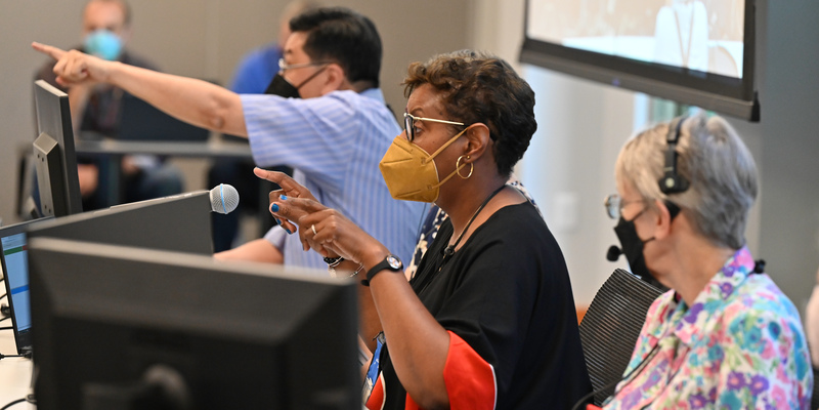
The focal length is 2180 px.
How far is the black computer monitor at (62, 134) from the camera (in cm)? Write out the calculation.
Edges: (45, 81), (62, 216)
Physical span ≈ 24.9 cm
Span in pixels = √((62 - 45)² + (216 - 81)²) = 136 px
Depth = focal length × physical span / span in pixels = 2180 × 24.9 / 136 = 399.1 cm
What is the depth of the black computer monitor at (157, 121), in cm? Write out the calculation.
Edges: (120, 118), (209, 132)
Physical span ≈ 36.6 cm
Span in pixels = √((209 - 120)² + (132 - 118)²) = 90 px
Depth = focal length × physical span / span in pixels = 2180 × 36.6 / 90 = 886.5 cm
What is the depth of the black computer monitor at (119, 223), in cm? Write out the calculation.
Edges: (27, 229), (211, 229)
Physical span ≈ 29.9 cm
Span in pixels = 211 - 27 = 184 px
Depth = focal length × physical span / span in pixels = 2180 × 29.9 / 184 = 354.2 cm
